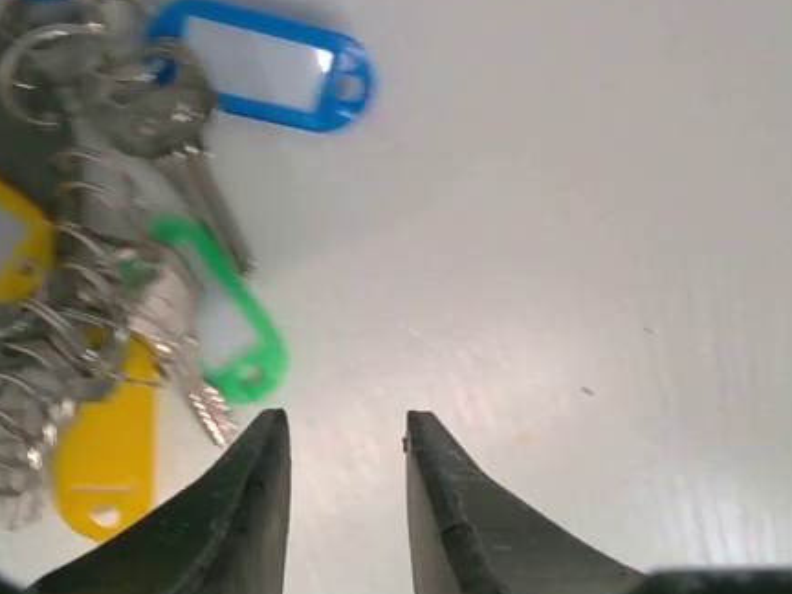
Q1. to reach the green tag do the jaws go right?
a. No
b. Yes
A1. a

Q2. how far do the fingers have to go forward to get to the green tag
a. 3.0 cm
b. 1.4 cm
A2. a

